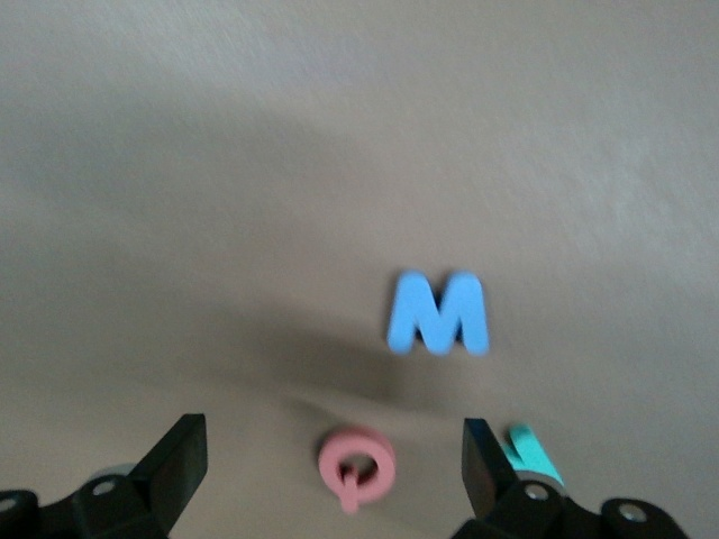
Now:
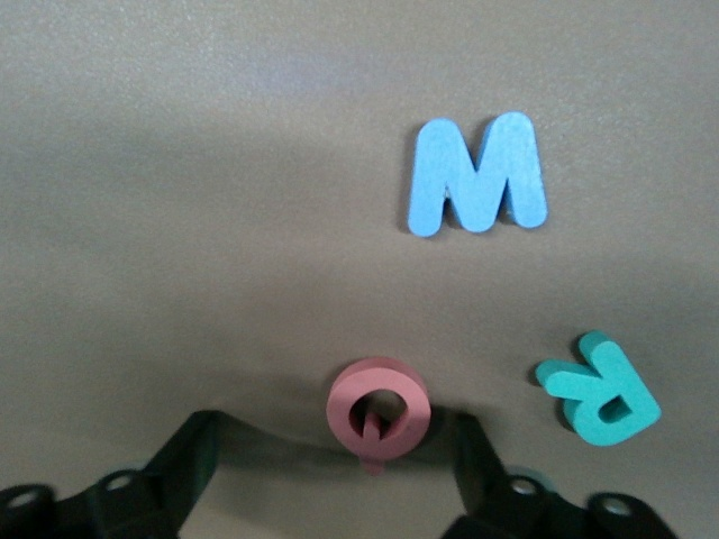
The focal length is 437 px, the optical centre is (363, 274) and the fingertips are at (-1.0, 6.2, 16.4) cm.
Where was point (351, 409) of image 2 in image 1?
[337, 462]
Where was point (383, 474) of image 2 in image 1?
[358, 511]
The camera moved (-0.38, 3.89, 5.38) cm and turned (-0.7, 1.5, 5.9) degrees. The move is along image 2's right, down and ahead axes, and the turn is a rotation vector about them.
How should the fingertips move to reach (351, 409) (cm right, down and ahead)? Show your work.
Same point in image 1: (337, 462)
Lens distortion: small
Without the rotation = (337, 462) rotated by (0.7, -1.5, -5.9) degrees = (345, 458)
Parallax in y = 458 - 409 = 49 px
Pixels from centre = 458 - 274 = 184 px
Depth = (focal length * move down - pixels from centre * move ahead) / parallax = (437 * 3.89 - 184 * 5.38) / 49 = (1699.93 - 989.92) / 49 = 710.01 / 49 = 14.5 cm
Right of the camera = (x - centre x) * depth / focal length = (351 - 363) * 14.5 / 437 = -0.4 cm
Down from the camera = (y - centre y) * depth / focal length = (409 - 274) * 14.5 / 437 = 4.5 cm
Offset = (right, down, depth) - fingertips = (-0.4, 4.5, 14.5) - (-1.0, 6.2, 16.4) = (0.6, -1.7, -1.9) cm
Would closing now pinch that exact spot? no
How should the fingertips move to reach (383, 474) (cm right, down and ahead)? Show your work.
Same point in image 1: (358, 511)
Lens distortion: small
Without the rotation = (358, 511) rotated by (0.7, -1.5, -5.9) degrees = (371, 504)
Parallax in y = 504 - 474 = 30 px
Pixels from centre = 504 - 274 = 230 px
Depth = (focal length * move down - pixels from centre * move ahead) / parallax = (437 * 3.89 - 230 * 5.38) / 30 = (1699.93 - 1237.4) / 30 = 462.53 / 30 = 15.4 cm
Right of the camera = (x - centre x) * depth / focal length = (383 - 363) * 15.4 / 437 = 0.7 cm
Down from the camera = (y - centre y) * depth / focal length = (474 - 274) * 15.4 / 437 = 7.0 cm
Offset = (right, down, depth) - fingertips = (0.7, 7.0, 15.4) - (-1.0, 6.2, 16.4) = (1.7, 0.8, -1.0) cm
Would closing now pinch that exact spot? yes
